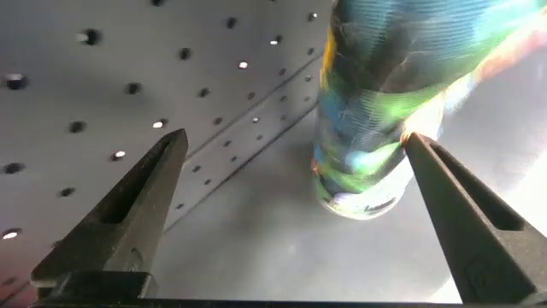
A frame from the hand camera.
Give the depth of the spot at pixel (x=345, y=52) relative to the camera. 3.5 inches
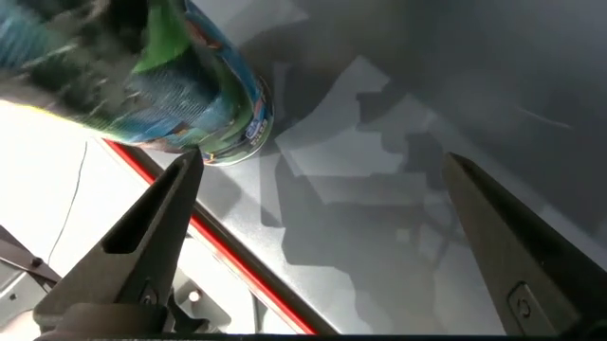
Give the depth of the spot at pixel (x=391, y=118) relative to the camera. 8.5 inches
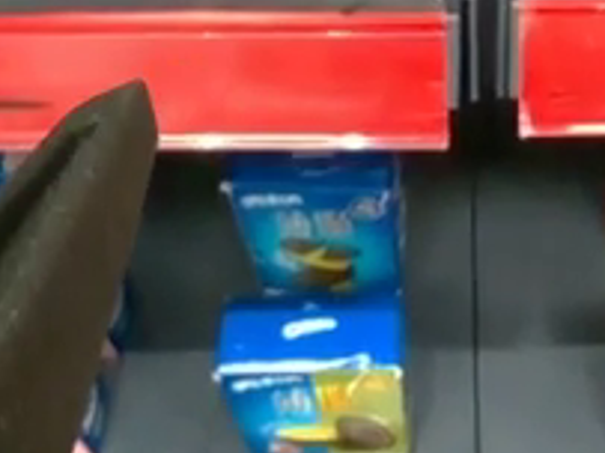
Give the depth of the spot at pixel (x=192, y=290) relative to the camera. 27.8 inches
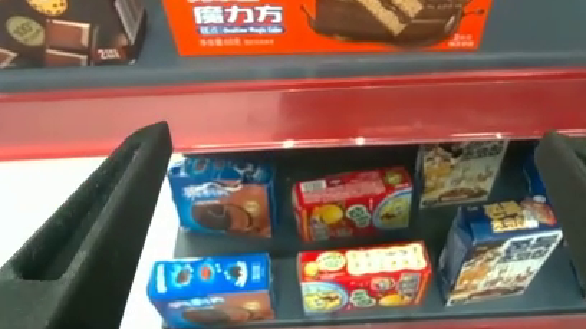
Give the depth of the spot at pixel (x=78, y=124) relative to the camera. 10.9 inches
